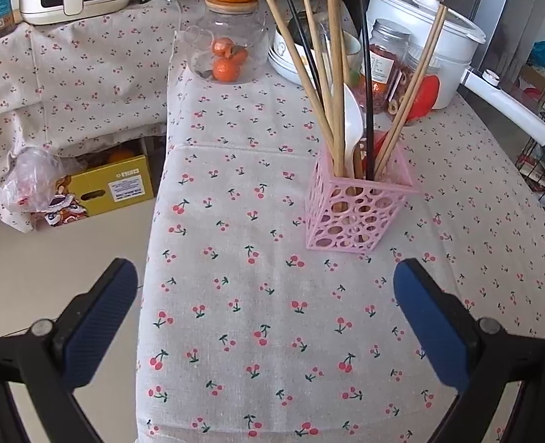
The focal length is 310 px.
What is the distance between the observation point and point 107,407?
42.6 centimetres

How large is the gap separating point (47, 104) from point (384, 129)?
573 millimetres

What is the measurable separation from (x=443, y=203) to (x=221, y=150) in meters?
0.291

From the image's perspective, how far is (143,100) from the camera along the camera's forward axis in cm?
54.3

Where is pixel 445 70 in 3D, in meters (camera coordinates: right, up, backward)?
(0.289, 0.235, -0.398)

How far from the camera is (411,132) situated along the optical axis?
437 millimetres

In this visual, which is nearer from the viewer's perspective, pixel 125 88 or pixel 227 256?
pixel 227 256

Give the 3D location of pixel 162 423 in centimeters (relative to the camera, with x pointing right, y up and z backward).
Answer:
(-7.8, -15.3, -17.9)

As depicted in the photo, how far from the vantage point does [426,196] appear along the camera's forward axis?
0.361 metres

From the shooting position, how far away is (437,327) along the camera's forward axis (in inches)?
3.08

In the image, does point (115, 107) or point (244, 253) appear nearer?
point (244, 253)

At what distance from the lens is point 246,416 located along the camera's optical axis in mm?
194

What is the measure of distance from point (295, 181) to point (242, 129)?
10.4 cm

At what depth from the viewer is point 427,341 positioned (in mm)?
83

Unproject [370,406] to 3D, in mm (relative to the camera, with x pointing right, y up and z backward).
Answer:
(79, -154, -207)

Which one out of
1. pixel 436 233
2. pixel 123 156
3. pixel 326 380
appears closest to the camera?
pixel 326 380

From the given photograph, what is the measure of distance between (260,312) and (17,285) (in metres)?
0.580

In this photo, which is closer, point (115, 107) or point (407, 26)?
point (407, 26)

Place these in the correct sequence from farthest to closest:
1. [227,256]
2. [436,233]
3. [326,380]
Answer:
1. [436,233]
2. [227,256]
3. [326,380]

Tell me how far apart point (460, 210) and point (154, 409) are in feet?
1.323

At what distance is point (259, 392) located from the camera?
0.683 ft

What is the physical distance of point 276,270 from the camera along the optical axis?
27.5 cm

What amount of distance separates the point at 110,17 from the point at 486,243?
2.233 ft
